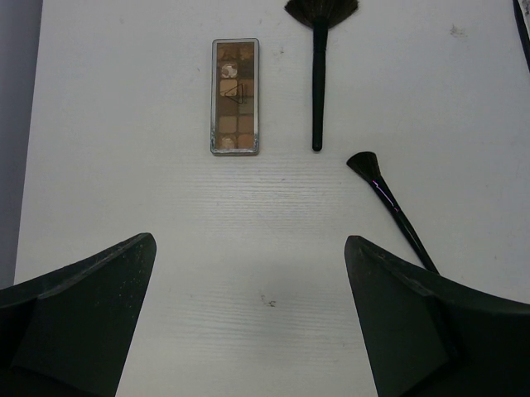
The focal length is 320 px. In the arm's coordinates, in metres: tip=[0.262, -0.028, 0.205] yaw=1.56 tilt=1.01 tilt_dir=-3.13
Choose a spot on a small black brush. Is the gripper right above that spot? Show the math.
Small black brush: at (389, 208)
Where the gripper would land: (263, 244)
Error right in the image ≈ 0.130 m
Error up in the image ≈ 0.036 m
Image right, in the arm's axes = (cos(yaw), sin(yaw)) = (cos(1.56), sin(1.56)) = (0.011, 1.000)
Image up, in the arm's axes = (-sin(yaw), cos(yaw)) = (-1.000, 0.011)
Move = error right × image right + error up × image up = 0.130 × (0.011, 1.000) + 0.036 × (-1.000, 0.011) = (-0.035, 0.130) m
Target = tip + move = (0.262, -0.028) + (-0.035, 0.130) = (0.227, 0.102) m
Distance to move = √((-0.035)² + 0.130²) = 0.135 m
Lined up (within 0.02 m)? 0.135 ≥ 0.02, so no
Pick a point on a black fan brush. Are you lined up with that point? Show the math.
Black fan brush: at (316, 74)
Where the gripper would land: (263, 244)
Error right in the image ≈ 0.057 m
Error up in the image ≈ 0.180 m
Image right, in the arm's axes = (cos(yaw), sin(yaw)) = (cos(1.56), sin(1.56)) = (0.011, 1.000)
Image up, in the arm's axes = (-sin(yaw), cos(yaw)) = (-1.000, 0.011)
Move = error right × image right + error up × image up = 0.057 × (0.011, 1.000) + 0.180 × (-1.000, 0.011) = (-0.179, 0.059) m
Target = tip + move = (0.262, -0.028) + (-0.179, 0.059) = (0.083, 0.031) m
Distance to move = √((-0.179)² + 0.059²) = 0.188 m
Lined up (within 0.02 m)? 0.188 ≥ 0.02, so no
